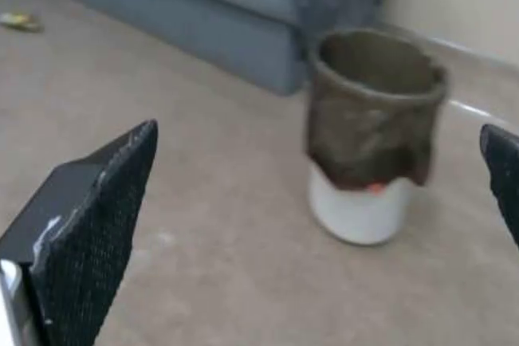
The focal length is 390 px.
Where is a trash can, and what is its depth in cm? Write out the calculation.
Location: (366, 167)
Endpoints: (306, 133), (433, 140)
Apparent size = sqrt((433 - 306)^2 + (140 - 133)^2) = 127 px
Physical size ≈ 21.6 cm
Depth = focal length * physical size / apparent size = 390 * 21.6 / 127 = 66.3 cm
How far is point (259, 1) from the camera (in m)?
1.042
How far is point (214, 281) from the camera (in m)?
0.636
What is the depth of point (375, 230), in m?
0.704
